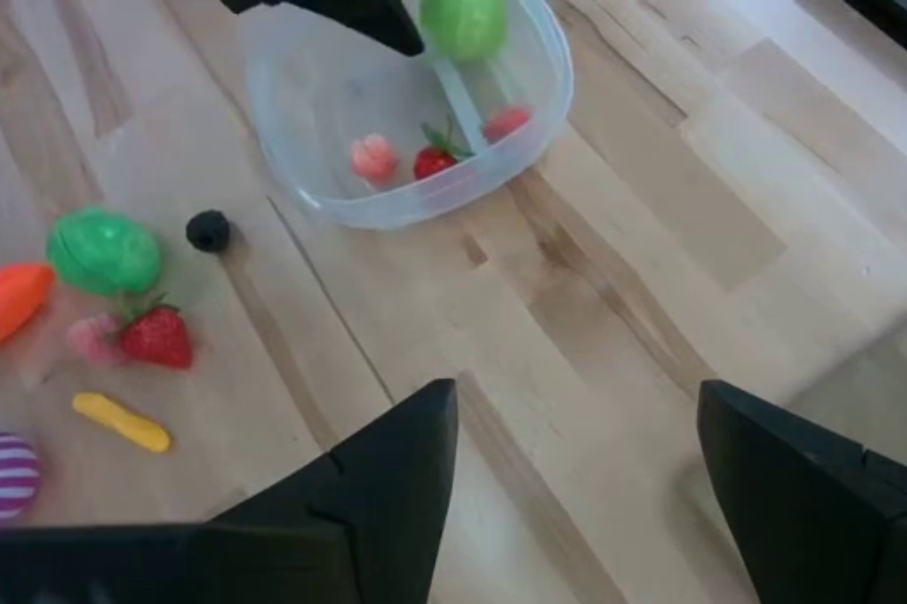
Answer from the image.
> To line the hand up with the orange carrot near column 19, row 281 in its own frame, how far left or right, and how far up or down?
left by 30.8 centimeters; down by 3.9 centimeters
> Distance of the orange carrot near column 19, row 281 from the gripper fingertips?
37.3 centimeters
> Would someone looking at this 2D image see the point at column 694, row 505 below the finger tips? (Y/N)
Y
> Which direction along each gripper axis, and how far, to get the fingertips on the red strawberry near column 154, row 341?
left by 21.7 centimeters; down by 6.4 centimeters; forward by 17.6 centimeters
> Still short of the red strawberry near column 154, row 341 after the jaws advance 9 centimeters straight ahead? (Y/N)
Y
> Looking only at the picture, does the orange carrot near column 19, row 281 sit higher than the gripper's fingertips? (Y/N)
Y
